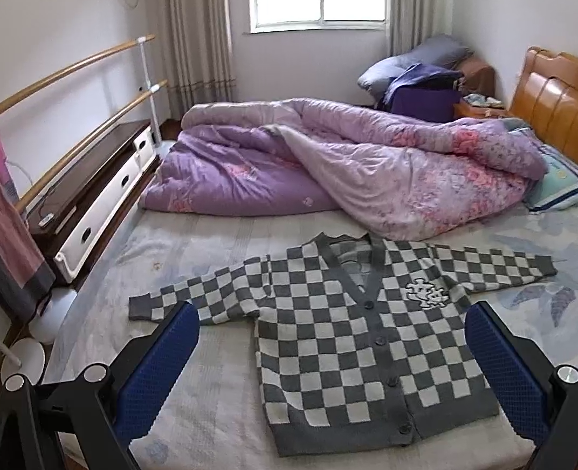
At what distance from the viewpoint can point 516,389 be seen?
0.241 feet

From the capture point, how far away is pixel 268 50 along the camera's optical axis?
3.00 m

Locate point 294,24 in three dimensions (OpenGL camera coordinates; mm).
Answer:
(1, 2129, -2895)

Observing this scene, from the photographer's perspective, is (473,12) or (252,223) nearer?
(252,223)

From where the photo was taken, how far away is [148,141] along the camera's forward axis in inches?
96.94

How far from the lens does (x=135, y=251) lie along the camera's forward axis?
108.3 centimetres

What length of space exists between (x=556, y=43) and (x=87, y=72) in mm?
3259

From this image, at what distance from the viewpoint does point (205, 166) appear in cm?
133.7

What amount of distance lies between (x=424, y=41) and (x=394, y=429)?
3322mm

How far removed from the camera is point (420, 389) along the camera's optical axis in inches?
25.39

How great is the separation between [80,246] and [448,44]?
3.21 meters

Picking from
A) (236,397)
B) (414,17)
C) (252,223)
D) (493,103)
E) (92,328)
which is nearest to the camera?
(236,397)

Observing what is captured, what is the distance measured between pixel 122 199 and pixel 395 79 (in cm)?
223.0

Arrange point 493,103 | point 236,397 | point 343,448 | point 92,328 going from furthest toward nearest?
point 493,103, point 92,328, point 236,397, point 343,448

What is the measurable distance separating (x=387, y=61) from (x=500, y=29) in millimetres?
1118

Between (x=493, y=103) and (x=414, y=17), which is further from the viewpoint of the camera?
(x=414, y=17)

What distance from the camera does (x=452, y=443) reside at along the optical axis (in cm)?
54.5

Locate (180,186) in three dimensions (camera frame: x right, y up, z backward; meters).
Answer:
(-0.429, 0.184, -1.250)

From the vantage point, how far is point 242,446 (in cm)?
60.1

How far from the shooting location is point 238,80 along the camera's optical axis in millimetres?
3191

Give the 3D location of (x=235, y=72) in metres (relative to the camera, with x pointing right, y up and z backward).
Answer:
(-0.601, 1.674, -3.147)

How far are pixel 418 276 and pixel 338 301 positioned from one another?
257mm

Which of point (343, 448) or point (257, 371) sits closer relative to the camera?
point (343, 448)
